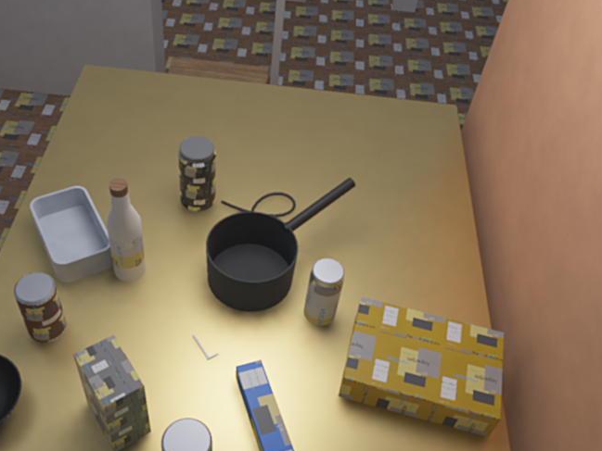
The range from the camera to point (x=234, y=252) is 1.3 m.
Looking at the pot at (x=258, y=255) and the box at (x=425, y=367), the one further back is the pot.
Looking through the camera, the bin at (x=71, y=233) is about 1.3 m away.
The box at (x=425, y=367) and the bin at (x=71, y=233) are 0.7 m apart.
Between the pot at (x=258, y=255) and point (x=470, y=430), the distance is 0.5 m.
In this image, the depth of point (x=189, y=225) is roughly 1.4 m.
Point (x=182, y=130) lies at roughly 1.6 m from the camera.
